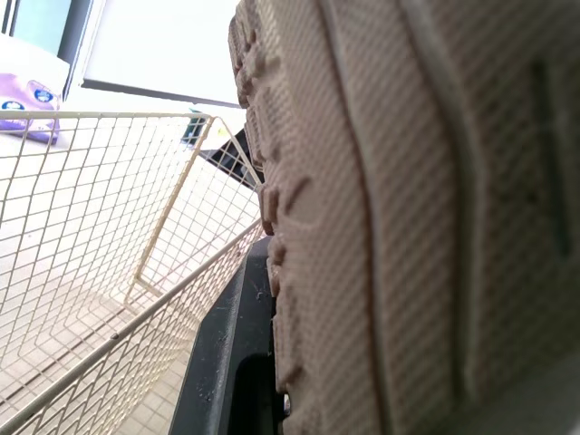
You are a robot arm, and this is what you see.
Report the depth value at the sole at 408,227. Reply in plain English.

Seen from the camera, the sole at 408,227 lies at a depth of 64 mm.

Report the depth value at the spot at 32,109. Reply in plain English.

Seen from the camera, the spot at 32,109 lies at a depth of 463 mm.

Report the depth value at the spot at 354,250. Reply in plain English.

Seen from the camera, the spot at 354,250 lies at a depth of 69 mm.

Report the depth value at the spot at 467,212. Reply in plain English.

Seen from the camera, the spot at 467,212 lies at a depth of 60 mm.

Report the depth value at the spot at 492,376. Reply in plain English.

Seen from the camera, the spot at 492,376 lies at a depth of 61 mm.

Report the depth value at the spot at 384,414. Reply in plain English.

Seen from the camera, the spot at 384,414 lies at a depth of 67 mm.

